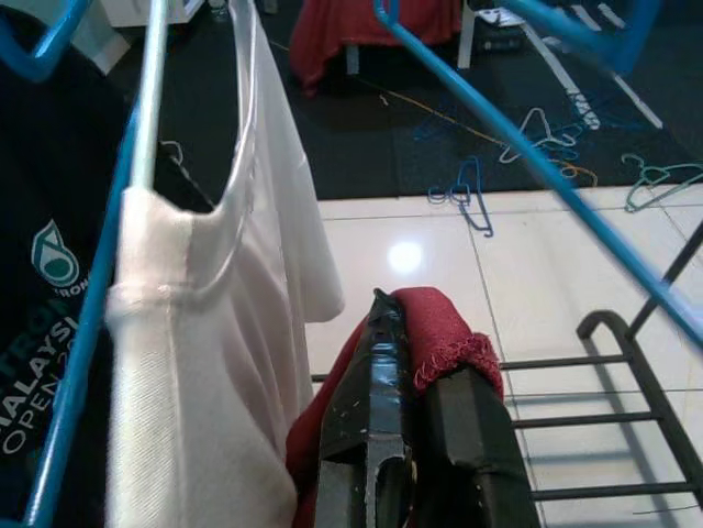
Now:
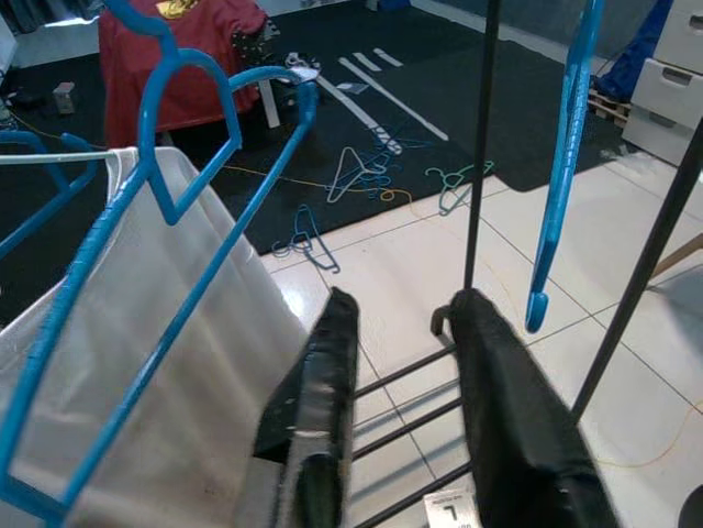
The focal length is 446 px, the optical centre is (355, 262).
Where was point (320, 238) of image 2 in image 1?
[481, 196]
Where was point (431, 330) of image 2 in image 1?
[577, 331]
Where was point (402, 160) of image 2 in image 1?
[597, 137]
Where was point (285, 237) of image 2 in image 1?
[445, 184]
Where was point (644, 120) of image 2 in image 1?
out of view
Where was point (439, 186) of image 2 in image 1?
[634, 178]
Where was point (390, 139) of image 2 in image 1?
[589, 110]
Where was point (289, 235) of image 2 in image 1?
[449, 184]
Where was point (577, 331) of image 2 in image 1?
out of view
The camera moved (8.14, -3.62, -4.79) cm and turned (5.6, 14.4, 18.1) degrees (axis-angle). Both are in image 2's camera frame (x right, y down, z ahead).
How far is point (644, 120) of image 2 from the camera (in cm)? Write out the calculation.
Match in image 1: out of view, so can't triangulate
Depth by eye ≈ 149.7 cm
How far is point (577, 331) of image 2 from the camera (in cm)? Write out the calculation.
Match in image 1: out of view, so can't triangulate
Depth by eye ≈ 102.6 cm
